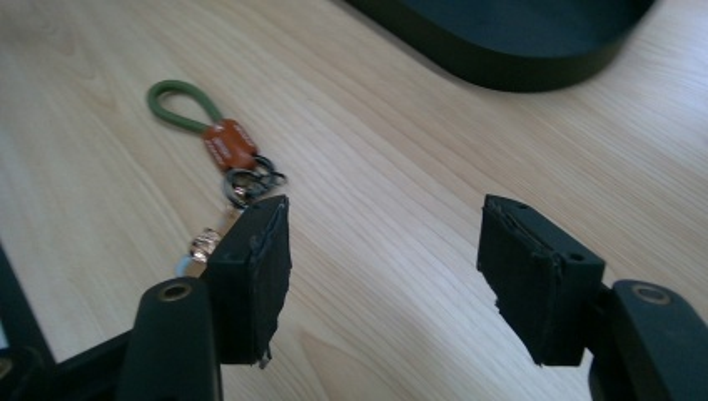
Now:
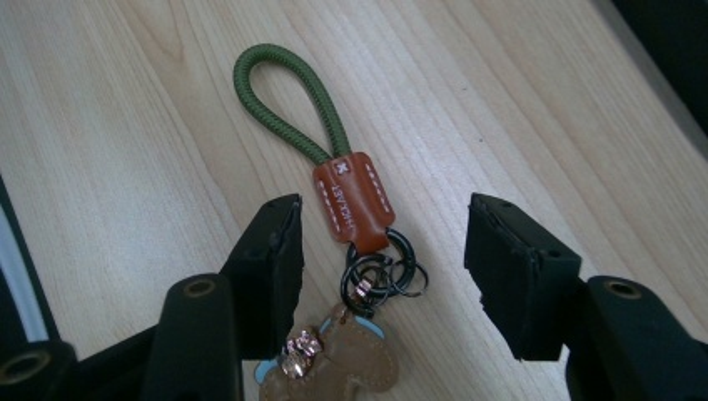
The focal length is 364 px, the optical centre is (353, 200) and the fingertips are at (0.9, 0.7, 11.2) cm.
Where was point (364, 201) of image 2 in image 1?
[235, 142]
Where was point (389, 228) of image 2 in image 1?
[256, 155]
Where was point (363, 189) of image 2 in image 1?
[233, 136]
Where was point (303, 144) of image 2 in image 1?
[195, 125]
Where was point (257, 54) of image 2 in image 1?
[162, 86]
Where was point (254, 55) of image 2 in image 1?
[160, 87]
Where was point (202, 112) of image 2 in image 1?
[129, 129]
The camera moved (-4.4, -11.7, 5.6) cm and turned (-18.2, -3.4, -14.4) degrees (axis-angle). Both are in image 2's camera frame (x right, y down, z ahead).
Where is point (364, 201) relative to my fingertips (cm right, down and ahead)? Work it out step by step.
In image 1: (235, 142)
Lens distortion: small
Without the rotation = (235, 142) rotated by (18.2, 3.4, 14.4) degrees = (281, -13)
Parallax in y = -13 - 201 = -214 px
Pixels from centre = -13 - 200 = -213 px
Depth = (focal length * move down - pixels from centre * move ahead) / parallax = (364 * (-11.7) - (-213) * 5.6) / (-214) = (-4258.8 - (-1192.8)) / (-214) = -3066 / (-214) = 14.3 cm
Right of the camera = (x - centre x) * depth / focal length = (364 - 353) * 14.3 / 364 = 0.4 cm
Down from the camera = (y - centre y) * depth / focal length = (201 - 200) * 14.3 / 364 = 0.0 cm
Offset = (right, down, depth) - fingertips = (0.4, 0.0, 14.3) - (0.9, 0.7, 11.2) = (-0.5, -0.7, 3.1) cm
Would closing now pinch that exact spot? no
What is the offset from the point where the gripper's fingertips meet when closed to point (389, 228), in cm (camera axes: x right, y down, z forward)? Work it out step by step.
In image 1: (256, 155)
Lens distortion: small
Without the rotation = (256, 155) rotated by (18.2, 3.4, 14.4) degrees = (301, 8)
Parallax in y = 8 - 228 = -220 px
Pixels from centre = 8 - 200 = -192 px
Depth = (focal length * move down - pixels from centre * move ahead) / parallax = (364 * (-11.7) - (-192) * 5.6) / (-220) = (-4258.8 - (-1075.2)) / (-220) = -3183.6 / (-220) = 14.5 cm
Right of the camera = (x - centre x) * depth / focal length = (389 - 353) * 14.5 / 364 = 1.4 cm
Down from the camera = (y - centre y) * depth / focal length = (228 - 200) * 14.5 / 364 = 1.1 cm
Offset = (right, down, depth) - fingertips = (1.4, 1.1, 14.5) - (0.9, 0.7, 11.2) = (0.5, 0.4, 3.3) cm
Would closing now pinch that exact spot? no
